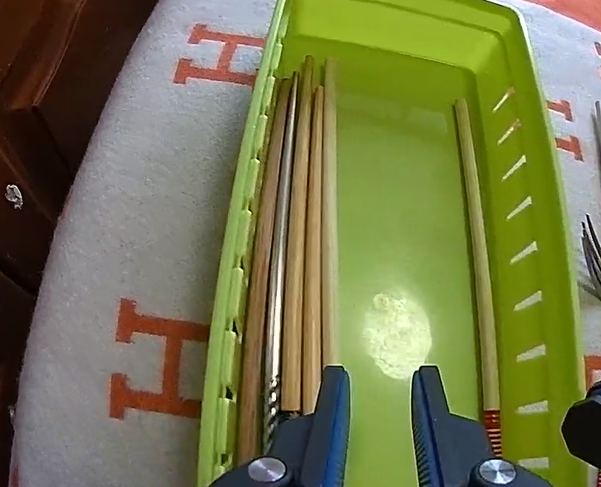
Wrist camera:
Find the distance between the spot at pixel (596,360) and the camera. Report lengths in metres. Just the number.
0.178

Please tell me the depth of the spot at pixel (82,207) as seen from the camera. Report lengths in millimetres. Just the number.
183

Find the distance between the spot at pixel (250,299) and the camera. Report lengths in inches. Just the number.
6.6

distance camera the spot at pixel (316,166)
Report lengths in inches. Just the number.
7.6

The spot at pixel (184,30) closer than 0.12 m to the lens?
nope

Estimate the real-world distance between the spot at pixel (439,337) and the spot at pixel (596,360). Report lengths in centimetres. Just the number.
8.1

